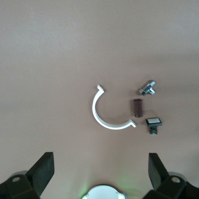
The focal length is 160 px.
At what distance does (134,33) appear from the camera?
491mm

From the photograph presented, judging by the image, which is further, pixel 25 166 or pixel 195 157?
pixel 25 166

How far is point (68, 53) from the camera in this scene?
0.520 m

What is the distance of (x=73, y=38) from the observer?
505 mm

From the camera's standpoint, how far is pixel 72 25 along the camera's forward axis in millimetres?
493

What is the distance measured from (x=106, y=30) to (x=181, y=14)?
0.230 metres

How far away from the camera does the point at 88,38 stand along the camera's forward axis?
503 mm

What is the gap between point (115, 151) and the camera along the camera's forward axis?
635mm

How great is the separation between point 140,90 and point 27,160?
1.728 feet

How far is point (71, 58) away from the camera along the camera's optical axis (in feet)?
1.724

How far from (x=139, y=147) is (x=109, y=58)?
36.1cm

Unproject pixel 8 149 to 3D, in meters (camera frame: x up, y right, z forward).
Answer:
(-0.196, -0.354, 0.650)

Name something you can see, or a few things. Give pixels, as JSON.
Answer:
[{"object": "white half-ring", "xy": [101, 121]}]

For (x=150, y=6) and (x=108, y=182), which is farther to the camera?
(x=108, y=182)

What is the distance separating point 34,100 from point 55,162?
0.880 feet

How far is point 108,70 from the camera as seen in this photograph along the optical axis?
532mm

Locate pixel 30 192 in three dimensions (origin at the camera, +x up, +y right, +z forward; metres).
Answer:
(-0.050, -0.036, 0.087)

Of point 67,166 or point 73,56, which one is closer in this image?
point 73,56
